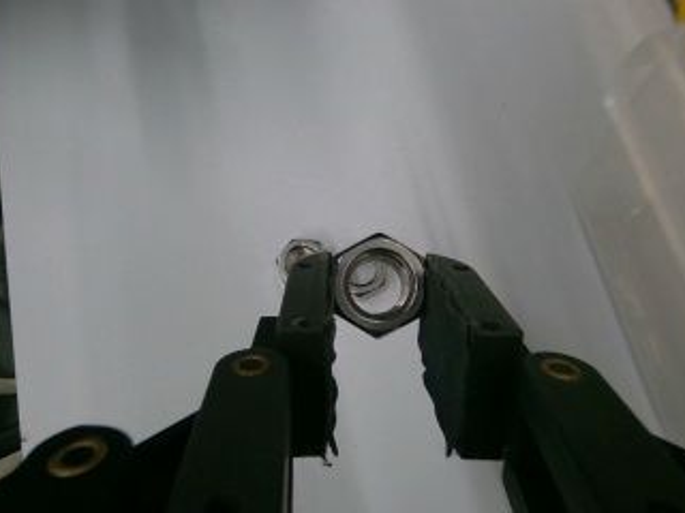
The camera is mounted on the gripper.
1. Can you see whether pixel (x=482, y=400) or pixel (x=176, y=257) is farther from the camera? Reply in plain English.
It would be pixel (x=176, y=257).
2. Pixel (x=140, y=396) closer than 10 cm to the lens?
Nope.
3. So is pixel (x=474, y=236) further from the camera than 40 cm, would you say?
Nope.
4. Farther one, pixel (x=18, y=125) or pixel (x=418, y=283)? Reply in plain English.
That would be pixel (x=18, y=125).
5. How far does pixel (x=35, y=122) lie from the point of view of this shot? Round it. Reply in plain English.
Around 24 cm.
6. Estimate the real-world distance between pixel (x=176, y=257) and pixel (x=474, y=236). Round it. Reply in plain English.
My estimate is 14 cm.
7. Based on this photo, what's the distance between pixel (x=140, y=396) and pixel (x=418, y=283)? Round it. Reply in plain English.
My estimate is 16 cm.
